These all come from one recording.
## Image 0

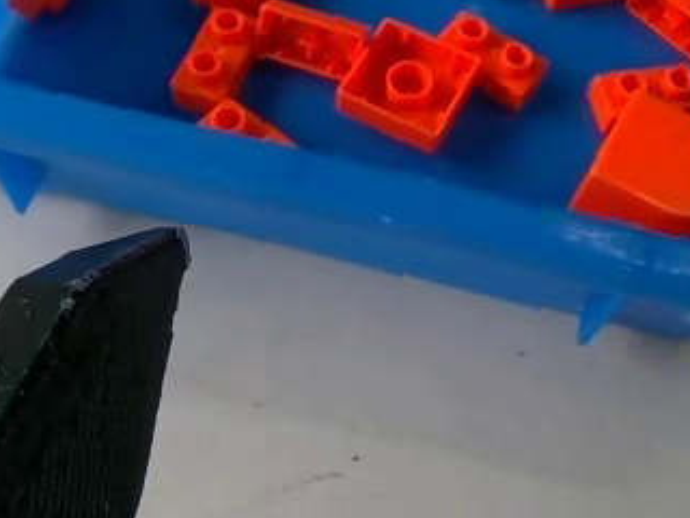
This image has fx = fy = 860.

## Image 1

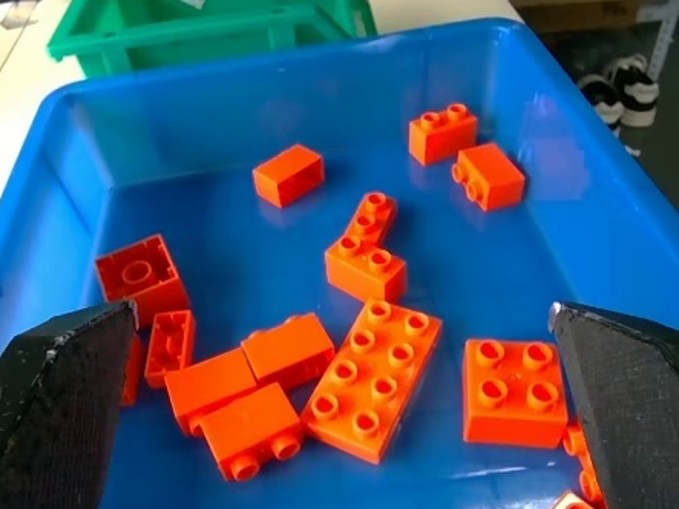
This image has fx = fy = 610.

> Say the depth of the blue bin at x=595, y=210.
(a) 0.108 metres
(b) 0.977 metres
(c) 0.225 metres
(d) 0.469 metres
c
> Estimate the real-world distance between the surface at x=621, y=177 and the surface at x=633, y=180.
0.004 metres.
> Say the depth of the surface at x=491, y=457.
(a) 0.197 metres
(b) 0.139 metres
a
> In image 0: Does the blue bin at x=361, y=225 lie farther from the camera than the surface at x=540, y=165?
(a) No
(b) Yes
a
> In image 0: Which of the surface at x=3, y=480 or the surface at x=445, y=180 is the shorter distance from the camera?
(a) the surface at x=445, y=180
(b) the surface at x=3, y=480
b
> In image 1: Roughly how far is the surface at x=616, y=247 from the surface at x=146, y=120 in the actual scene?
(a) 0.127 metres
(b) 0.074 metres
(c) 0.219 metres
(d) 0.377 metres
c
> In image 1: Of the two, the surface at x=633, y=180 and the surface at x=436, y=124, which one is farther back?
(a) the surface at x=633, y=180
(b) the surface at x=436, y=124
b
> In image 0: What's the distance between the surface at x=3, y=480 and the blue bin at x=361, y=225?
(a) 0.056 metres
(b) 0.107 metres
b
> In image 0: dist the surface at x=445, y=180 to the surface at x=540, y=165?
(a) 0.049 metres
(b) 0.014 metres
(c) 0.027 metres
c
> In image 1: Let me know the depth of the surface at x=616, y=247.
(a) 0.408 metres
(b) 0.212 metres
b
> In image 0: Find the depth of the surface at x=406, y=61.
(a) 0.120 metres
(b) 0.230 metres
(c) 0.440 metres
b
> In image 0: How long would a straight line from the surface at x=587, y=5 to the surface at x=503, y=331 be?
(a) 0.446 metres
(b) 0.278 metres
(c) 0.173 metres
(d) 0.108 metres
d
